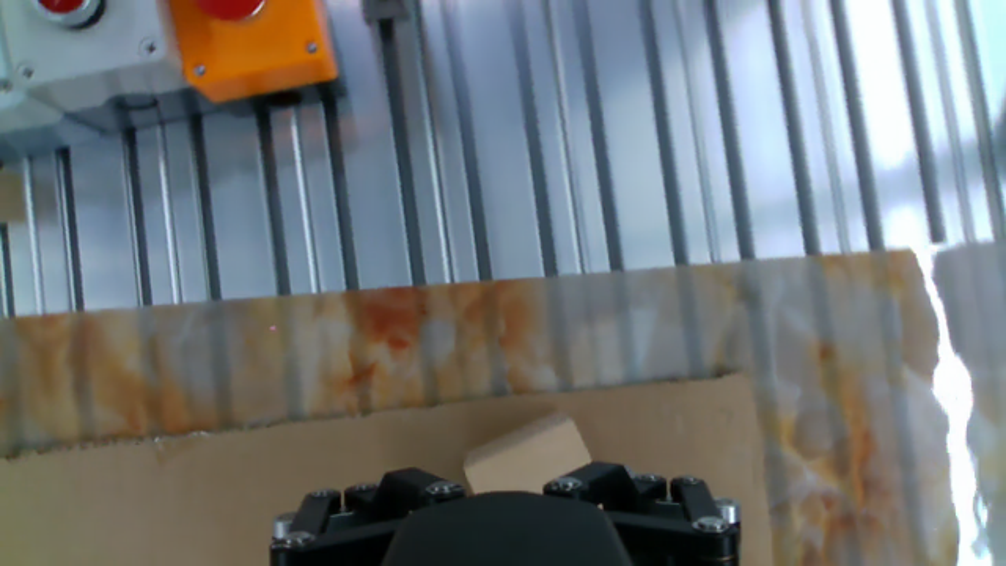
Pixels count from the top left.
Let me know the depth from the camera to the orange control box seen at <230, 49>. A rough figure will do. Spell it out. Thirty-seven centimetres.
